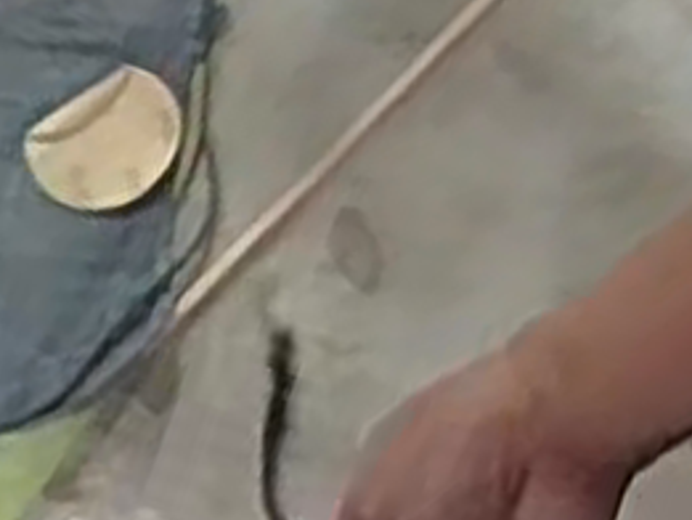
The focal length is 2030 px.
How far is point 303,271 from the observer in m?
1.579

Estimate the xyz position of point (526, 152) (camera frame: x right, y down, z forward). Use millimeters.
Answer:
(143, -85, 1603)

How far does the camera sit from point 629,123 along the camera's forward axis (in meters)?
1.564

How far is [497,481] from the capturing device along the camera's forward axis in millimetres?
659

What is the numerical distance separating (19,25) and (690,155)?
1.820 ft

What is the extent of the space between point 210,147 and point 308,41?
0.127 meters

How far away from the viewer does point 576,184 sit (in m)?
1.575

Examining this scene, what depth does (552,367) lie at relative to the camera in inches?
25.29

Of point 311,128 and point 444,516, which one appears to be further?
point 311,128

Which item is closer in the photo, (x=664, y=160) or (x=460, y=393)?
(x=460, y=393)

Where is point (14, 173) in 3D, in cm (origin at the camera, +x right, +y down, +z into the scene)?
(-26.2, -6.9, 163.3)

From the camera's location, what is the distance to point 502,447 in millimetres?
655

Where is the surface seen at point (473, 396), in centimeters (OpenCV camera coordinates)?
(4.1, 4.4, 65.5)

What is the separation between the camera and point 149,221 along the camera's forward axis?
1579mm

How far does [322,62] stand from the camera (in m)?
1.641

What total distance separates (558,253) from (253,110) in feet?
0.878

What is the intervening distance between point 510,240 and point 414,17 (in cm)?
21.3

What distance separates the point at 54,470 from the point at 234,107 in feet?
1.032

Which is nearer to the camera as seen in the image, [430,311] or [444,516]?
[444,516]

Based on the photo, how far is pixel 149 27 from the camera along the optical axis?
165.4cm

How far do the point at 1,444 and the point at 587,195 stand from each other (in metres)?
0.481
